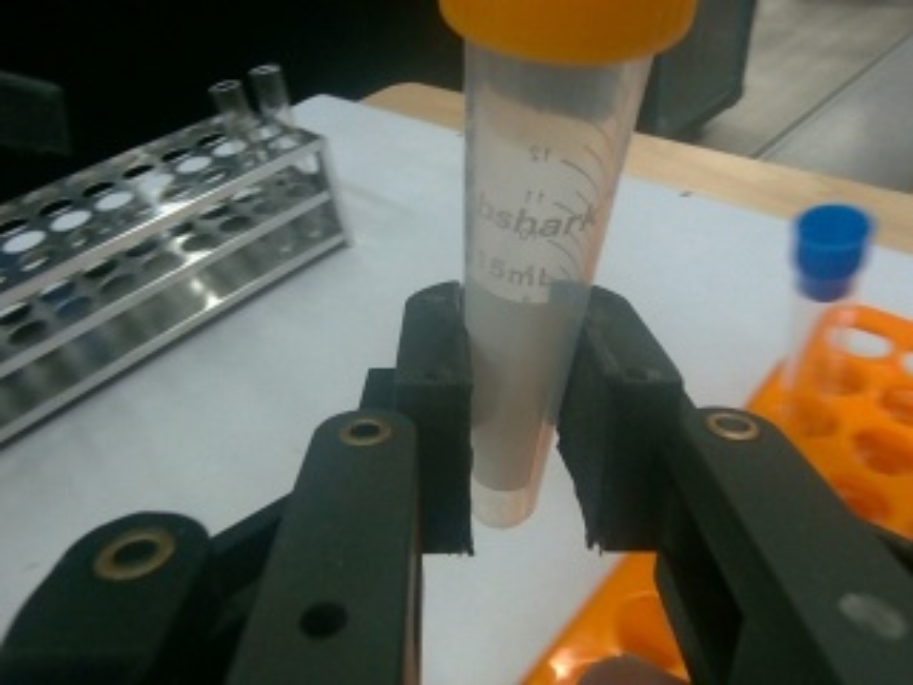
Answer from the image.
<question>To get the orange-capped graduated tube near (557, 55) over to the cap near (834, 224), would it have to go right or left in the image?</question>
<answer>right</answer>
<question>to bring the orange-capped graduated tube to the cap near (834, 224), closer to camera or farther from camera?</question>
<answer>farther</answer>
